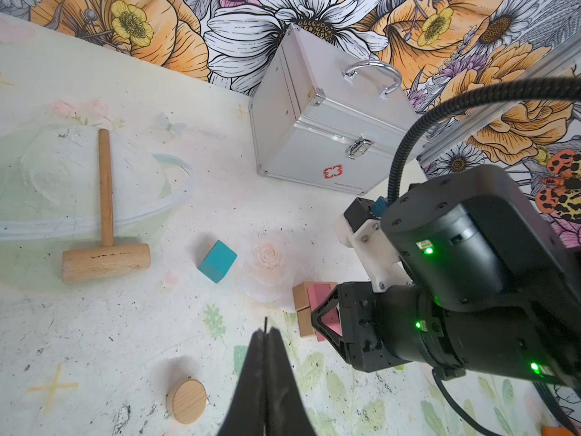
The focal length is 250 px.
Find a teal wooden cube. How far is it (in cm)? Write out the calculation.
Pixel: (214, 267)
Endpoints: (207, 276), (228, 248)
Size in pixels = sqrt((228 - 207)^2 + (276 - 248)^2) = 35 px
Physical size: about 3.9 cm
Depth = focal length * physical size / size in pixels = 250 * 3.9 / 35 = 27.9 cm
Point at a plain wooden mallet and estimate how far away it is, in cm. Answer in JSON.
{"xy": [109, 260], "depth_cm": 24.4}
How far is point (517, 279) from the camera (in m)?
0.132
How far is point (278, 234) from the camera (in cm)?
38.8
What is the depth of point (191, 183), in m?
0.359
